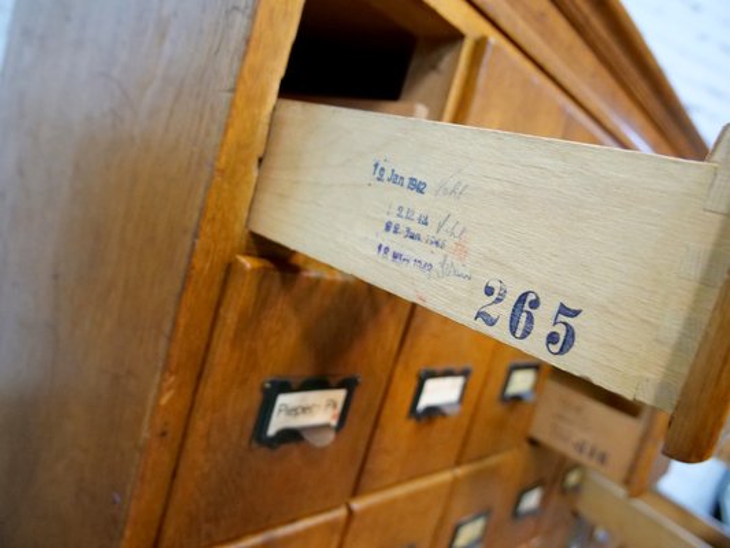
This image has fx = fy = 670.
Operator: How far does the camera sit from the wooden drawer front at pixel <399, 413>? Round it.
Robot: approximately 49 cm
